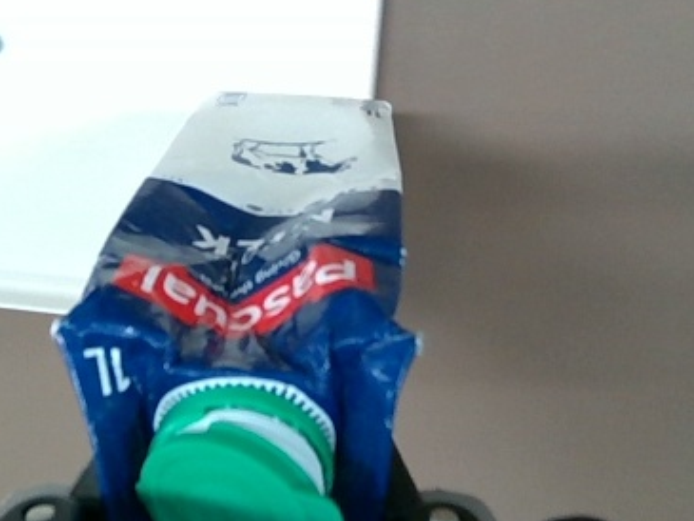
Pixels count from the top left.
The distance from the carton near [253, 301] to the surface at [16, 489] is 388 mm.
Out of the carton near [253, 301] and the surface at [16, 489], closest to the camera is the carton near [253, 301].
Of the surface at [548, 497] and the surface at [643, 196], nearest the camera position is the surface at [643, 196].
